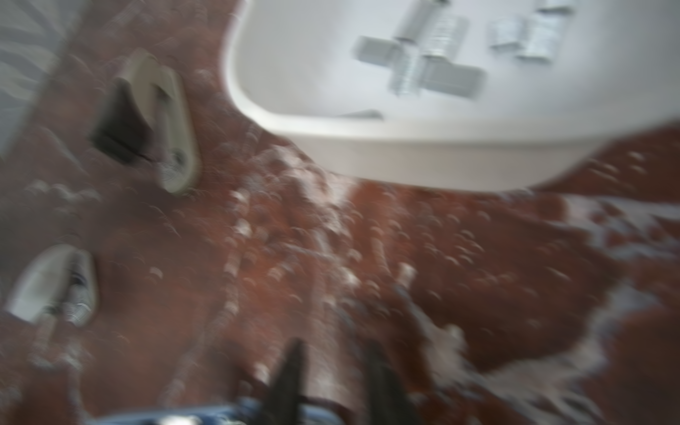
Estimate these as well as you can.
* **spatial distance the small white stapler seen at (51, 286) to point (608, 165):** 13.6 inches
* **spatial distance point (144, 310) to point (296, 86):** 7.3 inches
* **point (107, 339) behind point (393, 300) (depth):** 2.7 inches
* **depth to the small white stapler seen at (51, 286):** 7.2 inches
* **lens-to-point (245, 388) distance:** 5.1 inches
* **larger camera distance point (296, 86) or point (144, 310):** point (144, 310)
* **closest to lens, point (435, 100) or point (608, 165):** point (608, 165)
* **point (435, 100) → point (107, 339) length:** 11.0 inches
